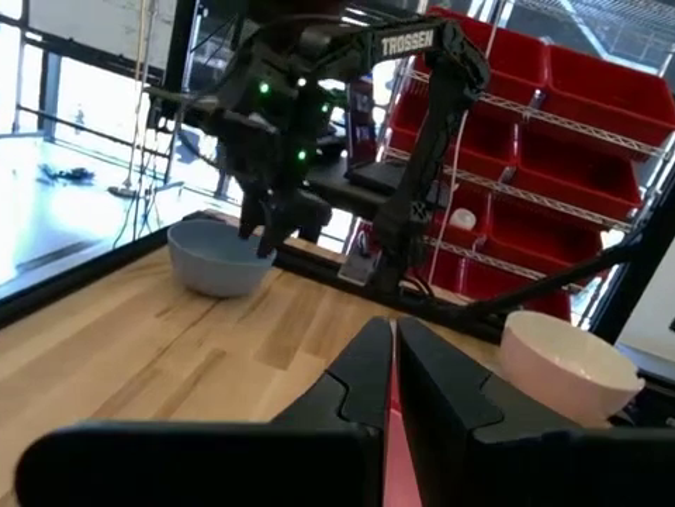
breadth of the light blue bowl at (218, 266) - 12.7 centimetres
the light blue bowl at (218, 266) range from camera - 59.1 centimetres
